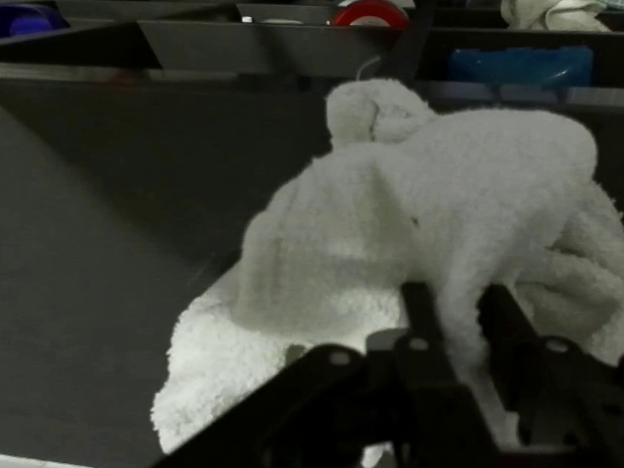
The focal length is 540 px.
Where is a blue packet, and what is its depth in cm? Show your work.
Location: (543, 68)
Edges: (447, 70), (591, 66)
Span in the image = sqrt((591 - 447)^2 + (70 - 66)^2) = 144 px
Real span ≈ 11.3 cm
Distance = focal length * real span / span in the image = 540 * 11.3 / 144 = 42.4 cm
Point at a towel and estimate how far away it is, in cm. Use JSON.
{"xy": [452, 200], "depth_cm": 15.1}
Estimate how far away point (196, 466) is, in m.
0.086
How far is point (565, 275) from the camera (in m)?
0.164
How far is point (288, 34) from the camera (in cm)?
48.5
